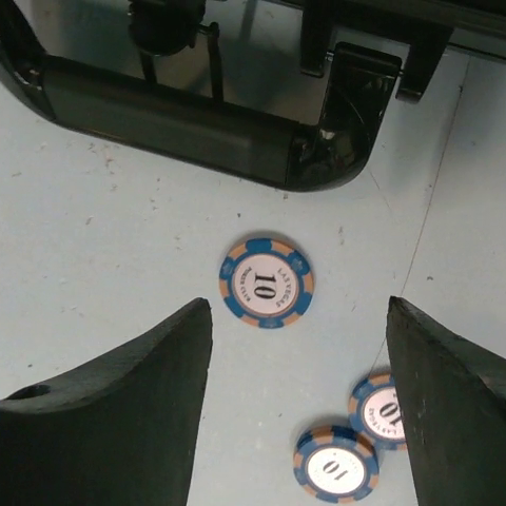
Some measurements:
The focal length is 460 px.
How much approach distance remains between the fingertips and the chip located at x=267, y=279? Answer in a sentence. Along the gripper's pointing direction, the chip located at x=267, y=279 lies ahead of the fingertips by 1.2in.
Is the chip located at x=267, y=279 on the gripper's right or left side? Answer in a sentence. Relative to my fingers, the chip located at x=267, y=279 is on my left.
